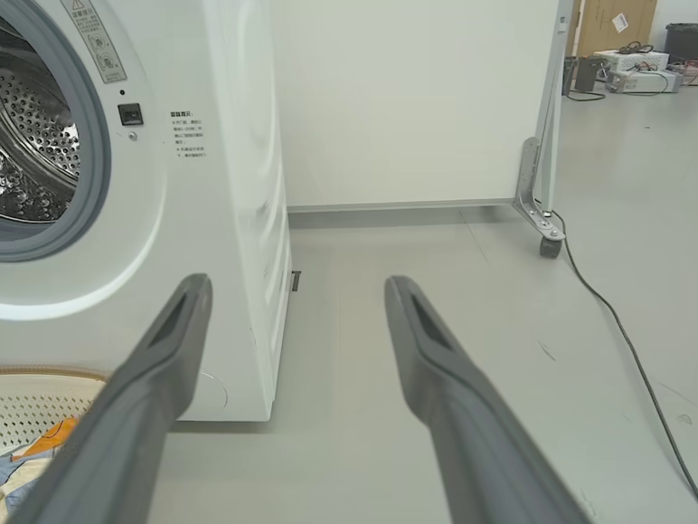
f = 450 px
is the white partition panel at 427,58 more distant from the lens than the bin at 688,41
(yes/no)
=> No
The spot at pixel 188,100 nearer to the lens than the spot at pixel 297,438? (yes/no)
=> Yes
Give me the range from the camera to the spot at pixel 365,241.
=> Around 115.0 centimeters
Give me the range from the camera to the spot at pixel 186,1.
=> Around 35.2 centimeters
how far is the bin at 688,41 from the white partition panel at 427,58 in real life
=> Around 240.3 centimeters
please estimate depth for the spot at pixel 226,373
=> Around 55.5 centimeters
